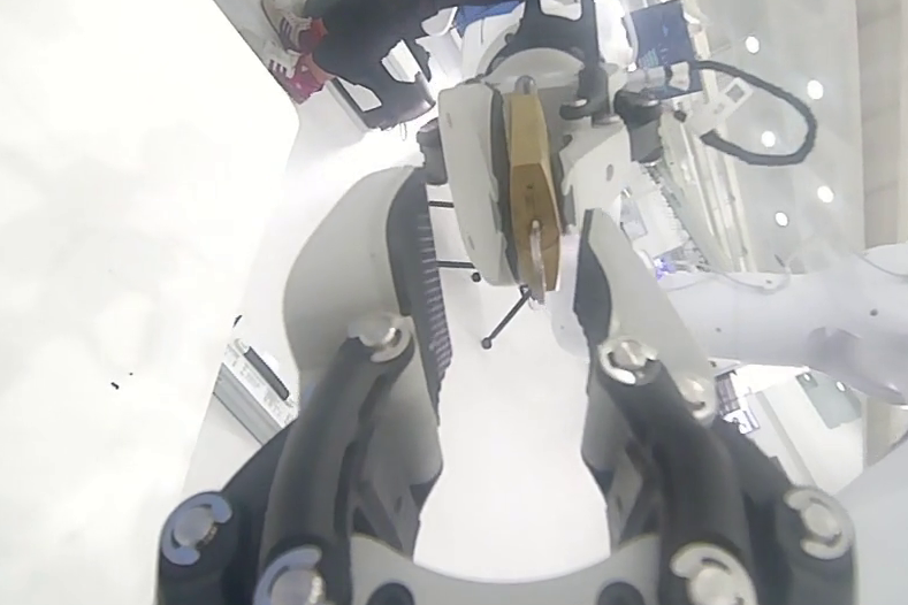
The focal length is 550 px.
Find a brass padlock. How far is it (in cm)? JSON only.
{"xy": [529, 175], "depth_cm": 13.8}
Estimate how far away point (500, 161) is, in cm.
15.0
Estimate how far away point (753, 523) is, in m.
0.07
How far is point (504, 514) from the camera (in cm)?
227.2
